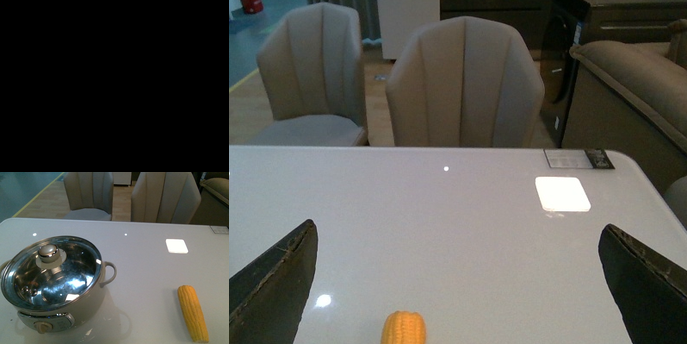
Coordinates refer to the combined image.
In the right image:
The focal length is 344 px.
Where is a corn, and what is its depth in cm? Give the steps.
Position in the image: (402, 337)
Edges: (382, 335), (425, 335)
Size in pixels = 425 - 382 = 43 px
Physical size ~ 4.8 cm
Depth = focal length * physical size / size in pixels = 344 * 4.8 / 43 = 38.4 cm
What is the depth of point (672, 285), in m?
0.07
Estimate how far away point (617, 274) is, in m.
0.09
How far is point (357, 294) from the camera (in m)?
0.48
